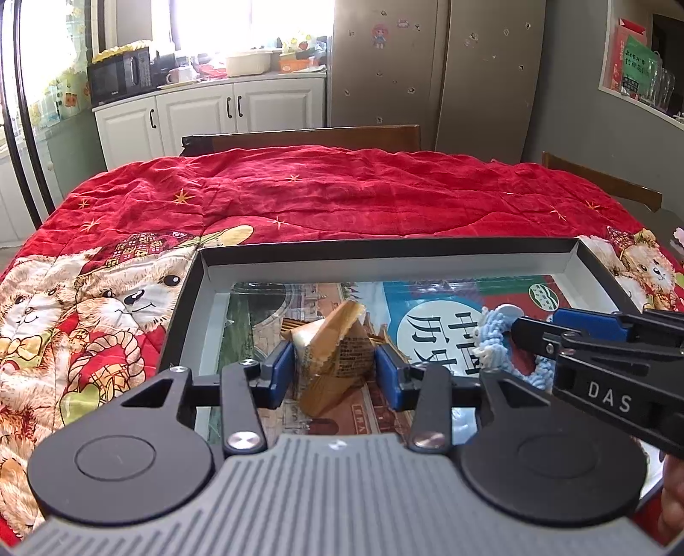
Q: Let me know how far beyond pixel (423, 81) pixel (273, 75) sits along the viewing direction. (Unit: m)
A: 0.267
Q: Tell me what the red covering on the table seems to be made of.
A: The red covering seems to be made of fabric.
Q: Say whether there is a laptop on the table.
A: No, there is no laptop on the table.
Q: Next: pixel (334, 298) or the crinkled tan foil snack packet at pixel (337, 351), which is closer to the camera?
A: crinkled tan foil snack packet at pixel (337, 351)
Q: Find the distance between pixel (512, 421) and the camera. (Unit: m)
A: 0.061
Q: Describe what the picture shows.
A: A black gripper holds a crumpled tan packet over a black-rimmed tray on a table with a red patterned cloth, with a blue and white knotted rope beside it and a kitchen in the background.
